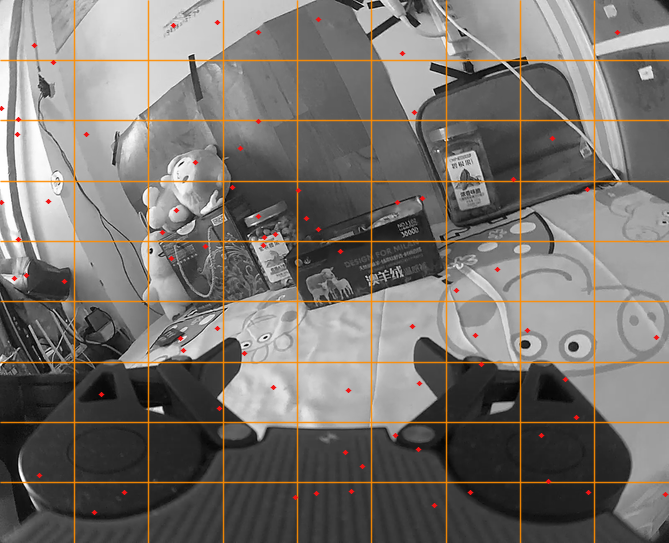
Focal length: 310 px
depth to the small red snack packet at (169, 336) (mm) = 585
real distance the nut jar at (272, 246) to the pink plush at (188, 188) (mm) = 219
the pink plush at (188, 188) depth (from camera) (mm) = 579
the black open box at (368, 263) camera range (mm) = 396
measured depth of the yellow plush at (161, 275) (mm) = 675
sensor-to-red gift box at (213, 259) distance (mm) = 616
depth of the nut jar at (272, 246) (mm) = 572
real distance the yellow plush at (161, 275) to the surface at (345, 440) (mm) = 737
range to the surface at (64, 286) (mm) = 734
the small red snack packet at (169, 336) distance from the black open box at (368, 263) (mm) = 451
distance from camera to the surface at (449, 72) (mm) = 491
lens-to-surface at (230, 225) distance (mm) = 580
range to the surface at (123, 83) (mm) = 624
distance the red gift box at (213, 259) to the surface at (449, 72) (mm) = 614
